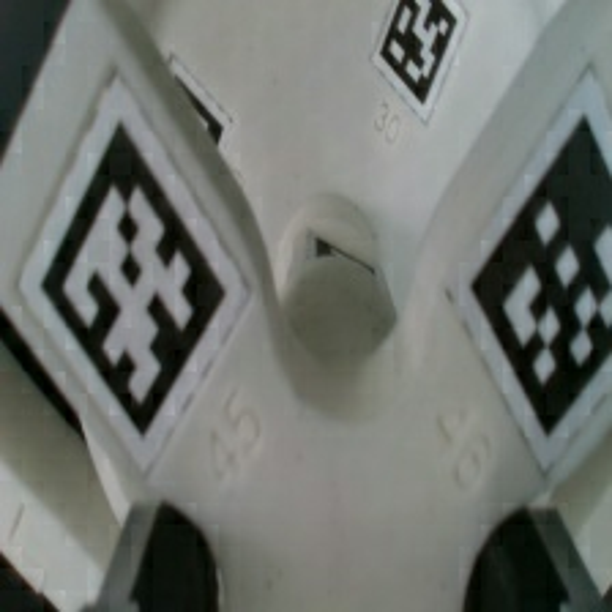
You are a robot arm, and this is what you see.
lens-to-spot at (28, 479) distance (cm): 16.7
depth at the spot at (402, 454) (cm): 6.1
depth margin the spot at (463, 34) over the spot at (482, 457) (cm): 9.5
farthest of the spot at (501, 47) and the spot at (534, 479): spot at (501, 47)
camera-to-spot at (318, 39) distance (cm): 15.7
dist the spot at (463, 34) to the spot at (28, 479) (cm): 18.9
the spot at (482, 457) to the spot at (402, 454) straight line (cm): 1.1
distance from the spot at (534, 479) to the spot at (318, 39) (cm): 12.1
